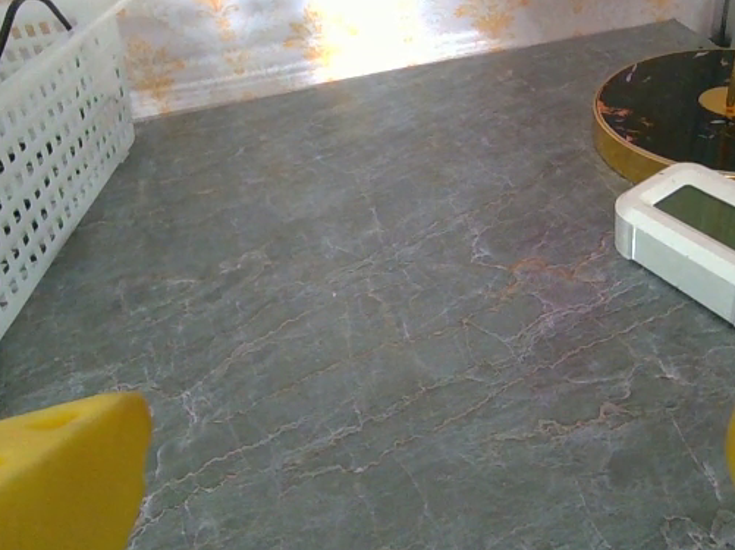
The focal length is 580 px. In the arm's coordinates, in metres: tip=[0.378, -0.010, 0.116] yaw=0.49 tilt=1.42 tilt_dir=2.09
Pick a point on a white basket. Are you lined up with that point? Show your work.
White basket: pixel (37, 153)
Going straight down, the gripper lands: below the image
Offset right in the image ≈ -0.212 m
Offset up in the image ≈ 0.197 m
Image right, in the arm's axes = (cos(yaw), sin(yaw)) = (cos(0.49), sin(0.49)) = (0.882, 0.471)
Image up, in the arm's axes = (-sin(yaw), cos(yaw)) = (-0.471, 0.882)
Move = offset right × image right + offset up × image up = -0.212 × (0.882, 0.471) + 0.197 × (-0.471, 0.882) = (-0.280, 0.074) m
New position = tip + move = (0.378, -0.010) + (-0.280, 0.074) = (0.098, 0.064) m
Length of the move = √((-0.280)² + 0.074²) = 0.290 m
Lined up (within 0.02 m)? 0.290 ≥ 0.02, so no
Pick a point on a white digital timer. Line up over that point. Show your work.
White digital timer: pixel (734, 247)
Going straight down, the gripper lands: below the image
Offset right in the image ≈ 0.106 m
Offset up in the image ≈ 0.120 m
Image right, in the arm's axes = (cos(yaw), sin(yaw)) = (cos(0.49), sin(0.49)) = (0.882, 0.471)
Image up, in the arm's axes = (-sin(yaw), cos(yaw)) = (-0.471, 0.882)
Move = offset right × image right + offset up × image up = 0.106 × (0.882, 0.471) + 0.120 × (-0.471, 0.882) = (0.037, 0.156) m
New position = tip + move = (0.378, -0.010) + (0.037, 0.156) = (0.415, 0.146) m
Length of the move = √(0.037² + 0.156²) = 0.160 m
Lined up to begin with (within 0.02 m)? 0.160 ≥ 0.02, so no
